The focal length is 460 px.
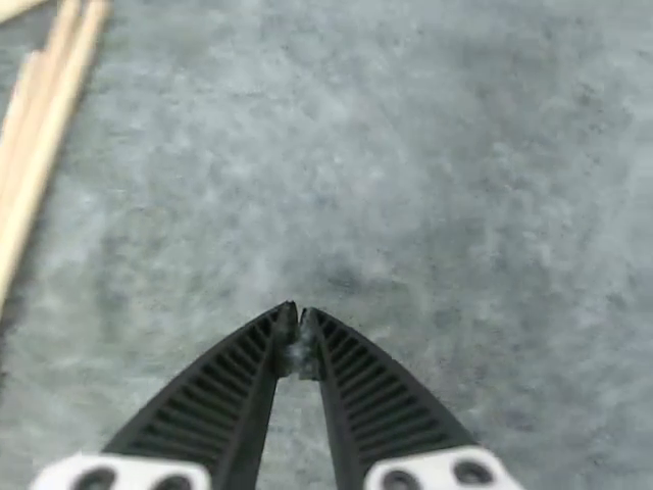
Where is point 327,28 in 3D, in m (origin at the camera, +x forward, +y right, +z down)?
(0.158, -0.003, -0.075)

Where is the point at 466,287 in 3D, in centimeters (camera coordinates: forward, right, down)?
(15.3, 4.3, 1.4)

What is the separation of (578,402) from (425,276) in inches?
2.57

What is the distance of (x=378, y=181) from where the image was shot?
15.4 cm

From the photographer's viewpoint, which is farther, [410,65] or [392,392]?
[410,65]

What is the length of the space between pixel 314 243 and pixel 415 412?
0.072 meters

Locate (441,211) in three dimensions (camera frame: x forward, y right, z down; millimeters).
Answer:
(154, 35, -12)

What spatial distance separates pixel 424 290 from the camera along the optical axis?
0.152 metres

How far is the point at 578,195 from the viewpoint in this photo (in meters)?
0.157

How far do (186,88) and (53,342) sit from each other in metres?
0.091

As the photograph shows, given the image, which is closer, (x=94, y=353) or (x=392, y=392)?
(x=392, y=392)

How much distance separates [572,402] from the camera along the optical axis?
15.2 cm

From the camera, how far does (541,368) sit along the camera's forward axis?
0.152 meters

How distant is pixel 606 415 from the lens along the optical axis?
0.153 meters

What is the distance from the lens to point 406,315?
15.1 centimetres

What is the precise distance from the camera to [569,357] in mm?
153

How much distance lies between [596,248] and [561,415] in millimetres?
57

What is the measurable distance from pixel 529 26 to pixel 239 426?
15.9 centimetres

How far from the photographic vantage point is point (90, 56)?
0.500ft

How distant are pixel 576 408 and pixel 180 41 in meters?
0.179

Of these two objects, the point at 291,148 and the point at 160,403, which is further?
the point at 291,148
